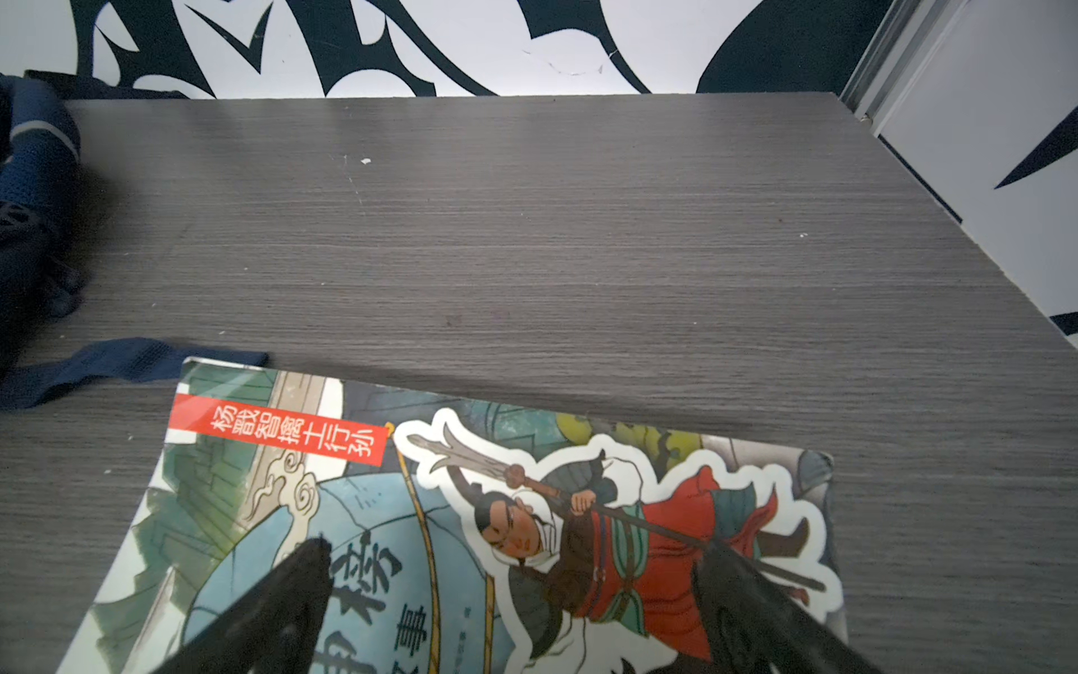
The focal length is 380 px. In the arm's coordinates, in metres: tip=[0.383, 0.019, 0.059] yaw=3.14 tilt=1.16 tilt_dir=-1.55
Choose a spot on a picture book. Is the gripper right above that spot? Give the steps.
Picture book: pixel (466, 526)
Spot straight below the gripper: (519, 579)
Offset right in the picture: about -0.017 m
Offset up in the picture: about 0.014 m
Picture right, in the arm's axes = (cos(yaw), sin(yaw)) = (cos(3.14), sin(3.14)) = (-1.000, 0.002)
Picture up, in the arm's axes = (-sin(yaw), cos(yaw)) = (-0.002, -1.000)
Move = offset right * picture right + offset up * picture up = -0.017 * (-1.000, 0.002) + 0.014 * (-0.002, -1.000) = (0.017, -0.014) m
Target = tip + move = (0.383, 0.019) + (0.017, -0.014) = (0.400, 0.005) m
Length of the move = sqrt(0.017^2 + (-0.014)^2) = 0.022 m
Lined up (within 0.02 m)? 0.022 >= 0.02, so no
